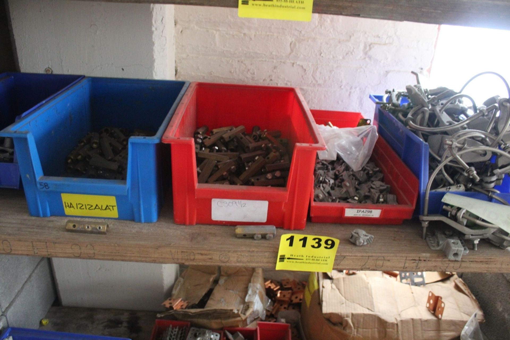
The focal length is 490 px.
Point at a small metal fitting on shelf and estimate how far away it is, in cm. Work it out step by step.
Position in the image: (256, 232)
Edge pixels: (236, 231), (276, 232)
Size in the image = √((276 − 236)² + (232 − 231)²) = 40 px
True size ≈ 6.7 cm
Depth = focal length × true size / size in the image = 490 × 6.7 / 40 = 82.1 cm
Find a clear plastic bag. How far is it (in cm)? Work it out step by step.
Position in the image: (349, 144)
Edge pixels: (326, 143), (374, 145)
Size in the image = √((374 − 326)² + (145 − 143)²) = 48 px
True size ≈ 9.9 cm
Depth = focal length × true size / size in the image = 490 × 9.9 / 48 = 101.1 cm
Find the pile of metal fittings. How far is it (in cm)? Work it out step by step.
Position in the image: (242, 157)
Edge pixels: (196, 152), (289, 162)
Size in the image = √((289 − 196)² + (162 − 152)²) = 94 px
True size ≈ 18.1 cm
Depth = focal length × true size / size in the image = 490 × 18.1 / 94 = 94.4 cm
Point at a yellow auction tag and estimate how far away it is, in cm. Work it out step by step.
Position in the image: (306, 253)
Edge pixels: (278, 254), (336, 252)
Size in the image = √((336 − 278)² + (254 − 252)²) = 58 px
True size ≈ 9.6 cm
Depth = focal length × true size / size in the image = 490 × 9.6 / 58 = 81.1 cm
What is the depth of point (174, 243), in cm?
78.6
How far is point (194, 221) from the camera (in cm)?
83.2
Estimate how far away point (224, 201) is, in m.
0.80
